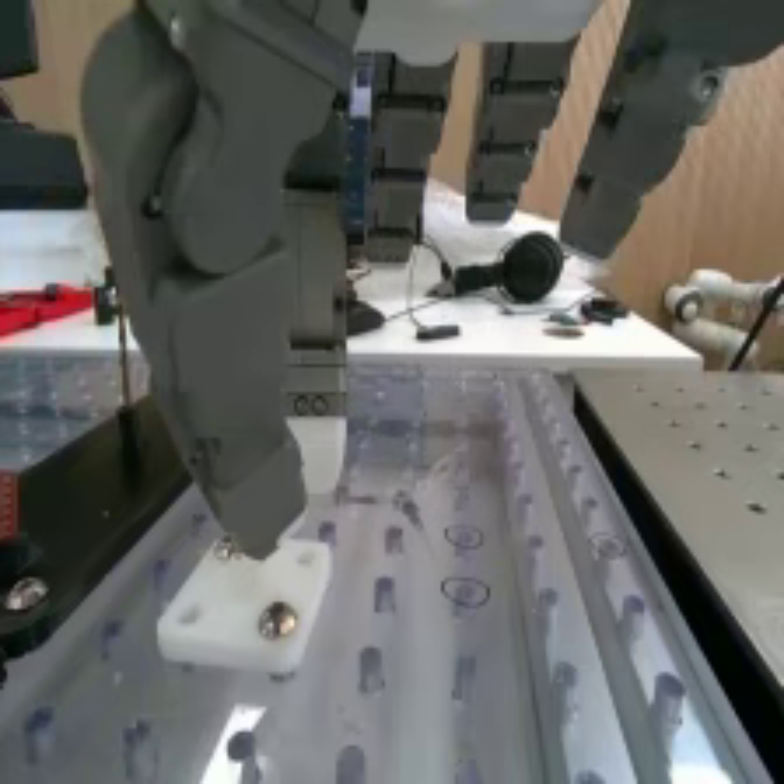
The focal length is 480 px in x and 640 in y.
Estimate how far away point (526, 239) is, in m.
0.873
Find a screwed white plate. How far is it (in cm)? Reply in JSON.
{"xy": [225, 631], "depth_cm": 12.5}
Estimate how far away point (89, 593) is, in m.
0.147
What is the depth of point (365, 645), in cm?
13.0
